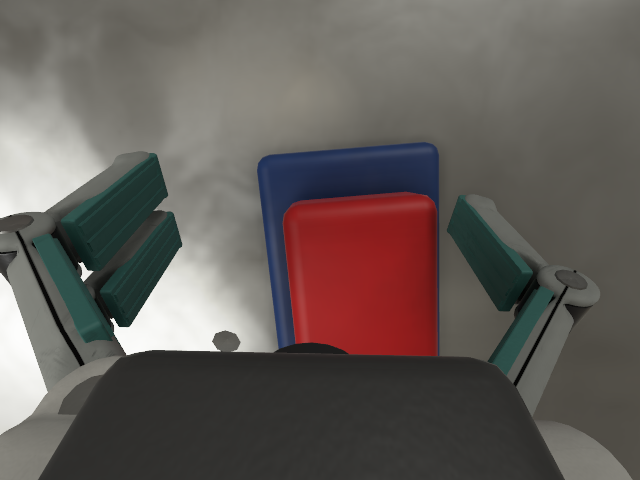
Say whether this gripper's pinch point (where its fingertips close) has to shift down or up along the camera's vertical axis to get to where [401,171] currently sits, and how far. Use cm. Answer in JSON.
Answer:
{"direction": "up", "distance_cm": 2.2}

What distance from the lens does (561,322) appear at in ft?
0.261

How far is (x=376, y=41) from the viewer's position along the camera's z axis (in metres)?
0.185

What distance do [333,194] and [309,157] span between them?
2.3cm

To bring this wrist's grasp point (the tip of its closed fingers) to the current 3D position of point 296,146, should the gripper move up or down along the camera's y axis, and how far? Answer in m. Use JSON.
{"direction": "up", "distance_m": 0.046}

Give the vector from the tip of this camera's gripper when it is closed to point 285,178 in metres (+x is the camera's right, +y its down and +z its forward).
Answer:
(-0.015, -0.018, 0.029)

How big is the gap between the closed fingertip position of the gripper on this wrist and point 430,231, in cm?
5.2

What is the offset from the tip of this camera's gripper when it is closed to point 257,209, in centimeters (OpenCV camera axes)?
(-3.9, -0.6, 7.2)

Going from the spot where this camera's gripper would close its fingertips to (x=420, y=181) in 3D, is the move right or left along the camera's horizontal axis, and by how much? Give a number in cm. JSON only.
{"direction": "right", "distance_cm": 5.6}

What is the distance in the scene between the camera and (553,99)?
7.62 inches

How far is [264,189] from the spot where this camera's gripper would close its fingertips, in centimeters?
4.3

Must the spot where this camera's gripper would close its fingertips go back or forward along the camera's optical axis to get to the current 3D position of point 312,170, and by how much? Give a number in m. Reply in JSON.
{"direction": "forward", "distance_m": 0.029}

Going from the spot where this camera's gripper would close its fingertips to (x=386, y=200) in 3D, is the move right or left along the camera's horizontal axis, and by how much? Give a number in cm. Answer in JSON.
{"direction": "right", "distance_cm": 3.2}

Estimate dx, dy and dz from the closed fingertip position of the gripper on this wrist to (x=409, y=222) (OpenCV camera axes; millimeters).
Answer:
(41, 6, 0)

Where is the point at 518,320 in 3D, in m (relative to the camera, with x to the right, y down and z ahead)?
(0.049, 0.020, 0.076)

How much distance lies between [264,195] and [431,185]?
0.294ft

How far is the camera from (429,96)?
0.192 metres

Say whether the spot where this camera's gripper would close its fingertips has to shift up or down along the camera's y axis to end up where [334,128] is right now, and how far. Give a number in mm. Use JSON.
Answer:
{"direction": "up", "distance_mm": 57}

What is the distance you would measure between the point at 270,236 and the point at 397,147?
8.3cm

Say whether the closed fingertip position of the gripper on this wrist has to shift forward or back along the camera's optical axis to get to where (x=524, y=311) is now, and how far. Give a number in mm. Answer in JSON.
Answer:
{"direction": "back", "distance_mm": 54}
